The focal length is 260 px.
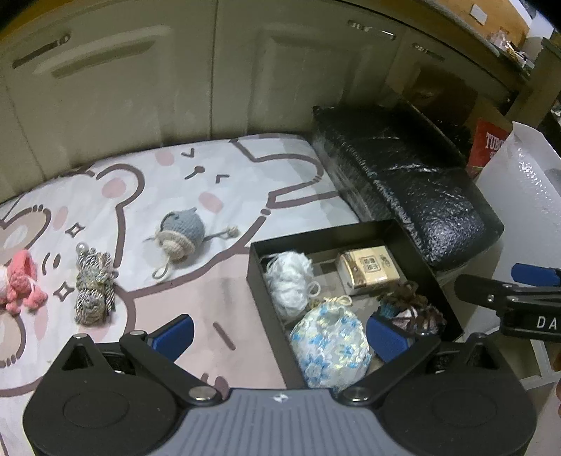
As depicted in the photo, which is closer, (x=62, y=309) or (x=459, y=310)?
(x=62, y=309)

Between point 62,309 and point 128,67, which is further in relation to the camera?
point 128,67

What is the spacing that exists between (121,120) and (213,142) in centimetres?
17.5

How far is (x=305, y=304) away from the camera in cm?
26.8

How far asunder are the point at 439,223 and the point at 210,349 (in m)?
0.33

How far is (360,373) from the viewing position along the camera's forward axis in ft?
0.78

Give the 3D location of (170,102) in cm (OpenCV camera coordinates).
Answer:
(-18.0, -25.1, 34.9)

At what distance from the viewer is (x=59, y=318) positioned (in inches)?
9.20

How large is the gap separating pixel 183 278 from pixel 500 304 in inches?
12.03

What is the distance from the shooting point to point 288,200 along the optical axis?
39.2cm

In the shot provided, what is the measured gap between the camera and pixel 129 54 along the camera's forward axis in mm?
245

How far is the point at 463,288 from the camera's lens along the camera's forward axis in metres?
0.15

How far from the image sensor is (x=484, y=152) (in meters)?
0.39

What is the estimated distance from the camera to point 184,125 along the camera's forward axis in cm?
39.8

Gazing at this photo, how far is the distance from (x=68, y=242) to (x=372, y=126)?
530 millimetres

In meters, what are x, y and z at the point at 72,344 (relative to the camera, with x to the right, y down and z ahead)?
(-0.078, 0.033, 0.071)

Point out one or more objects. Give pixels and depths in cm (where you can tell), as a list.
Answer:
- white bubble-wrap bag (526, 196)
- red carton (489, 147): 38.8 cm
- tan carton (368, 268): 31.6 cm
- pink crochet toy (21, 281)
- black wrapped block (410, 182): 34.6 cm
- white yarn ball (289, 281): 26.2 cm
